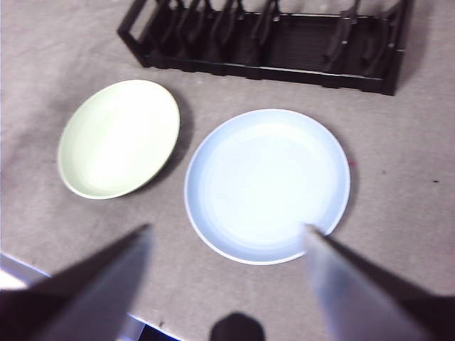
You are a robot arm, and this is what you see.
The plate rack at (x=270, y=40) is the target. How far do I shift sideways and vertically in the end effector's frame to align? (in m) 0.057 m to the right; 0.079 m up
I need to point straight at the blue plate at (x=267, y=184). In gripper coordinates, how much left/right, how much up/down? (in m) 0.044 m to the right; 0.092 m down
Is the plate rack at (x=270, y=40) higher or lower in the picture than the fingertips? higher
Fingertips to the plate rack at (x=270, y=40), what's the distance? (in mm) 420 mm
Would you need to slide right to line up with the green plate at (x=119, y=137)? no
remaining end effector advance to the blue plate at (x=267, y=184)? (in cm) 25.6 cm
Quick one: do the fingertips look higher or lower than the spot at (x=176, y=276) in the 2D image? higher
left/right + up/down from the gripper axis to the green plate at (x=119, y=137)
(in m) 0.178 m to the left; 0.063 m down
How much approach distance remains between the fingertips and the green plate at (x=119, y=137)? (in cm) 37.2 cm
